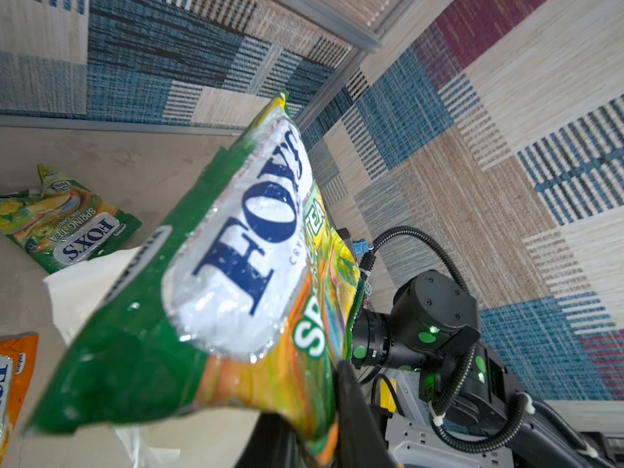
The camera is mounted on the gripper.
How far does pixel (578, 341) lie from the point of view of this shot? Around 53.3 centimeters
How far is pixel (317, 440) from pixel (110, 188)? Around 59.3 centimeters
Pixel (110, 188) and pixel (11, 263): which is further from the camera? Pixel (110, 188)
Give me the direct distance from pixel (501, 396) to pixel (578, 341). Around 40.7 centimeters
In the actual world, pixel (11, 263) is how far from pixel (247, 174)? Around 51.9 centimeters
How far from the camera would you say pixel (431, 61) is? Around 59.9 centimeters
